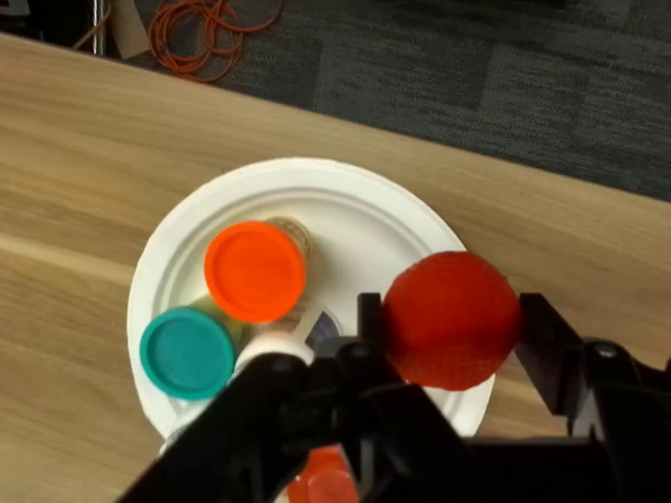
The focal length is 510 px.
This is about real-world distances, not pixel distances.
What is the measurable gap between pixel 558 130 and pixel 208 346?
1.22 m

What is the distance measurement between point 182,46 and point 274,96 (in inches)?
10.83

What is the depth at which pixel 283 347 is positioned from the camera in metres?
0.25

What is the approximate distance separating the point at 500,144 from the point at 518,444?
1300mm

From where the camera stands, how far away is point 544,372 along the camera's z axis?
0.463 ft

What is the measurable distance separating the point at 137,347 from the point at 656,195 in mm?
1329

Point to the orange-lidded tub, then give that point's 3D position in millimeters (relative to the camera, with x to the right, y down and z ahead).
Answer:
(255, 272), at (-39, 10, 254)

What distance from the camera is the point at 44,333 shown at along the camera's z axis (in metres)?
0.35

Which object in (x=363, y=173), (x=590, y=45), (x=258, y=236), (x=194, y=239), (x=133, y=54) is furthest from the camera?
(x=133, y=54)

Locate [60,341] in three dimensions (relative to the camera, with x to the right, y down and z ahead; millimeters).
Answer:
(-183, 60, 350)

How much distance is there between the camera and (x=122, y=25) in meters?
1.36

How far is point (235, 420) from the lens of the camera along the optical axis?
9.9 cm

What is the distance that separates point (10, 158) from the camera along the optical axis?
326 mm

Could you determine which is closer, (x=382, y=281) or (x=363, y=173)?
(x=363, y=173)

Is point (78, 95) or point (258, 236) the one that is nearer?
point (258, 236)

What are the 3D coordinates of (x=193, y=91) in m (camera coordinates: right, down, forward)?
(-0.080, -0.091, 0.297)

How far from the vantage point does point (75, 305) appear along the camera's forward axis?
0.34 meters

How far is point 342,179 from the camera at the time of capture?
273 millimetres
